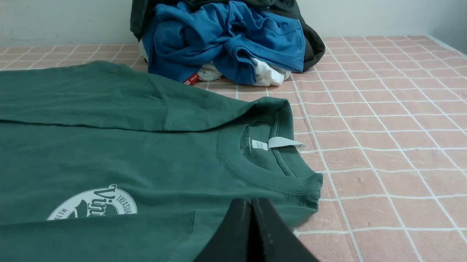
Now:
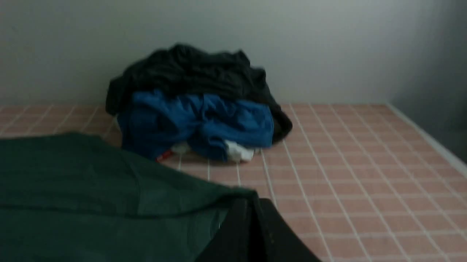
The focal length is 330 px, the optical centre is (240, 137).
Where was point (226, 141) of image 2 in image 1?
[255, 59]
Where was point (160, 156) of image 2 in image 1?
[187, 82]
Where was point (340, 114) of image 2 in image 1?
[376, 47]
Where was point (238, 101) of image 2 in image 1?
[266, 13]
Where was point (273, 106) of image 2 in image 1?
[303, 25]
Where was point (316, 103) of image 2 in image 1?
[349, 40]
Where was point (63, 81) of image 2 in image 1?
[89, 20]
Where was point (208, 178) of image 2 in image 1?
[237, 98]
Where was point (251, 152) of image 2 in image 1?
[282, 75]
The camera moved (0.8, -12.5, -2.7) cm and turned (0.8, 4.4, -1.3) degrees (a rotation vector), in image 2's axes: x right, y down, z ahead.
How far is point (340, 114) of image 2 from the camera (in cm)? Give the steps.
In image 1: (376, 47)
Lens distortion: small
With the camera's turn undone = (376, 47) rotated by (-0.8, -4.4, 1.3) degrees = (349, 57)
Shift in y = 57 − 114 = -57 px
Pixels from centre = 57 − 137 = -80 px
Depth = (focal length × move down − pixels from centre × move ahead) ÷ shift = (330 × (-12.5) − (-80) × (-2.7)) ÷ (-57) = (-4125 − 216) ÷ (-57) = -4341 ÷ (-57) = 76.2 cm
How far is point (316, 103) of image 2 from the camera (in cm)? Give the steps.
In image 1: (349, 40)
Lens distortion: small
With the camera's turn undone = (349, 40) rotated by (-0.8, -4.4, 1.3) degrees = (323, 49)
Shift in y = 49 − 103 = -54 px
Pixels from centre = 49 − 137 = -88 px
Depth = (focal length × move down − pixels from centre × move ahead) ÷ shift = (330 × (-12.5) − (-88) × (-2.7)) ÷ (-54) = (-4125 − 237.6) ÷ (-54) = -4362.6 ÷ (-54) = 80.8 cm
